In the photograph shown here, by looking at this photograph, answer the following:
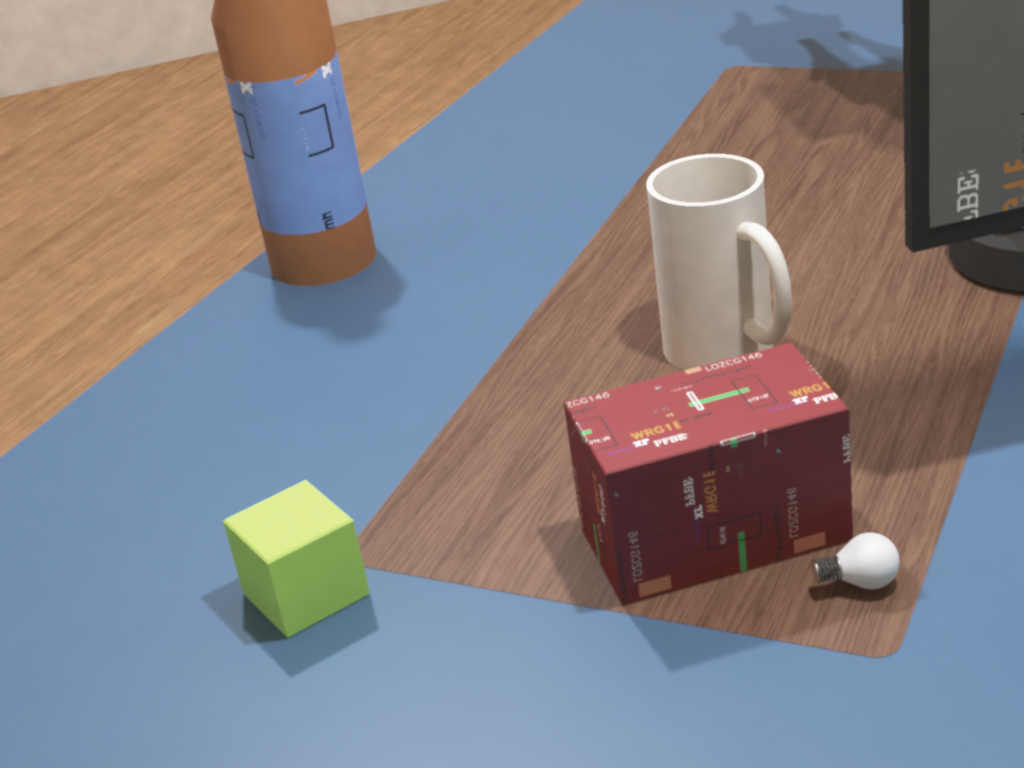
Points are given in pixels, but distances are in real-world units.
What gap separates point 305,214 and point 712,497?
43.3cm

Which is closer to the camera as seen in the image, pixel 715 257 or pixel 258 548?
pixel 258 548

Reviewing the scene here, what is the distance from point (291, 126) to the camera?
108.9 cm

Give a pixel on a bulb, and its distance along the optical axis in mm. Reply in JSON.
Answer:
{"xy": [860, 563], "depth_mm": 790}

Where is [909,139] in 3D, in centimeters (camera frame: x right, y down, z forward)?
(18.3, -11.3, 76.9)

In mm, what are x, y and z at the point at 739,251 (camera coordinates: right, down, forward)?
(129, -75, 946)

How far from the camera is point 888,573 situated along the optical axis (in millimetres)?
790

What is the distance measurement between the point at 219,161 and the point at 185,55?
745 millimetres

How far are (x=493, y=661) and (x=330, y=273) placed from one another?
0.424 metres

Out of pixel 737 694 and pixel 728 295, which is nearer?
pixel 737 694

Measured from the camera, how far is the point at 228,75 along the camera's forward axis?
3.568 feet

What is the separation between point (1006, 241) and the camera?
1003 mm

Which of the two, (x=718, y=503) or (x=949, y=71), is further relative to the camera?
(x=718, y=503)

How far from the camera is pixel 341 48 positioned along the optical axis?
430.0 centimetres

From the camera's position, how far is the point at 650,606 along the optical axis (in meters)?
0.816

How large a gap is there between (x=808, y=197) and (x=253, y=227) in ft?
7.935

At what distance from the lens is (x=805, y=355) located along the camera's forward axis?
99.0cm

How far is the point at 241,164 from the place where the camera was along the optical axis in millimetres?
3746

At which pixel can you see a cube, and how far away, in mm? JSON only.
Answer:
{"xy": [297, 557], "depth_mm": 816}
